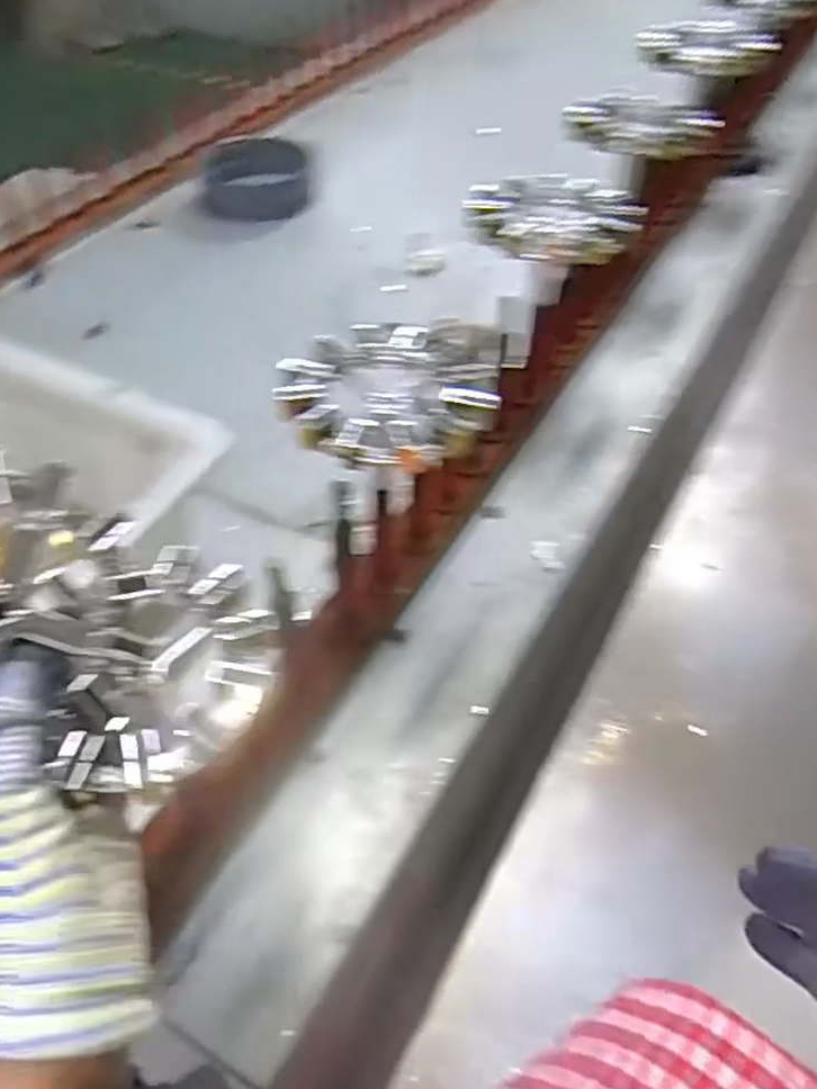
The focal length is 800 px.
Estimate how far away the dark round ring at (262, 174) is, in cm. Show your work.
Opposite edges: (201, 179), (312, 179)
Real size ≈ 15.1 cm
Apparent size = 312 - 201 = 111 px
Depth = focal length × real size / apparent size = 800 × 15.1 / 111 = 108.8 cm
